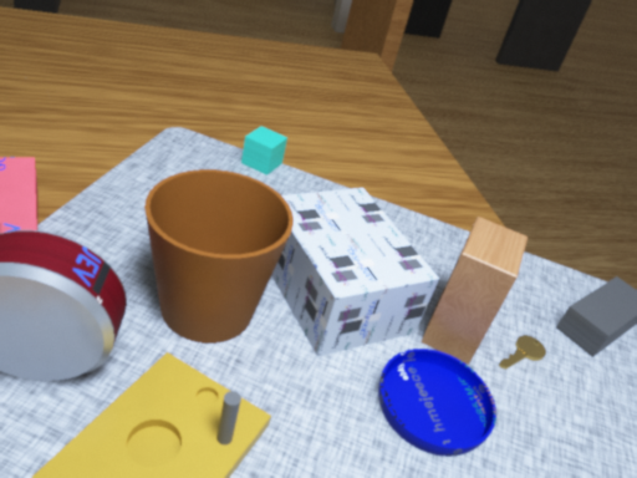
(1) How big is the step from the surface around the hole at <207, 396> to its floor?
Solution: 0.4 cm
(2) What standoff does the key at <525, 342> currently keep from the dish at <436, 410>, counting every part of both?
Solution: 3.3 cm
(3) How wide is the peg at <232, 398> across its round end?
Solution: 0.9 cm
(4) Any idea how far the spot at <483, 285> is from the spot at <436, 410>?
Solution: 8.3 cm
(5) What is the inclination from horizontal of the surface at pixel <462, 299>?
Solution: 90 degrees
